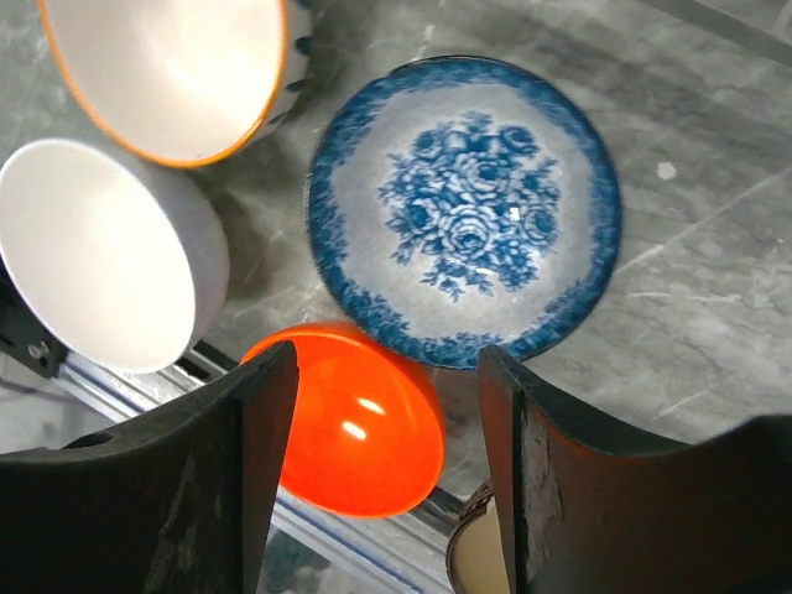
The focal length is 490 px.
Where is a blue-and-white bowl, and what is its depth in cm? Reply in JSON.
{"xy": [465, 201], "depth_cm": 22.2}
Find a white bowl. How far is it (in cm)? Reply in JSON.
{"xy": [114, 248], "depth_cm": 25.2}
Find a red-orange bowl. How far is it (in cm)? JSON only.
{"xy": [366, 438], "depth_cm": 26.9}
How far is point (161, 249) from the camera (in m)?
0.25
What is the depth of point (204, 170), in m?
0.27
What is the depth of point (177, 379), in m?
0.34
